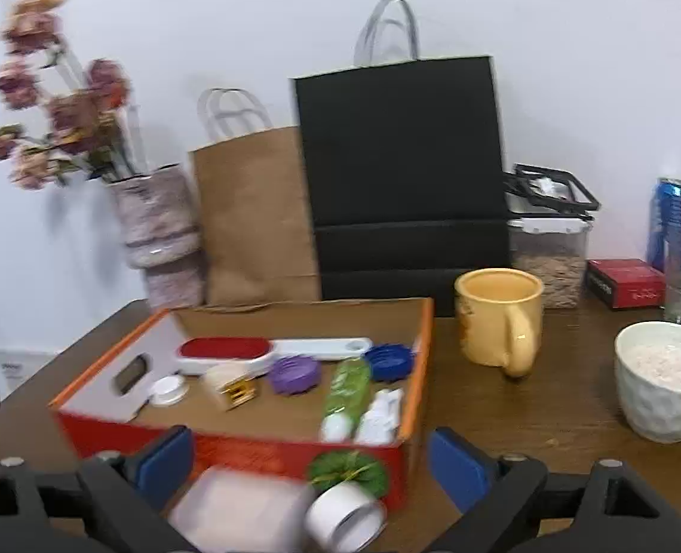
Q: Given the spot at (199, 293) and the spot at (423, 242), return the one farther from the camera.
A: The spot at (199, 293), by depth.
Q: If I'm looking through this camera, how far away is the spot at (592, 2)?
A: Depth: 45.9 cm.
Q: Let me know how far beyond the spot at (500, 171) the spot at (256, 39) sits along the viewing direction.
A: 11.5 cm behind.
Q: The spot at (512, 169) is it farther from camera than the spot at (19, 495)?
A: Yep
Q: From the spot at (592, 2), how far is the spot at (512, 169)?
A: 29.1 cm
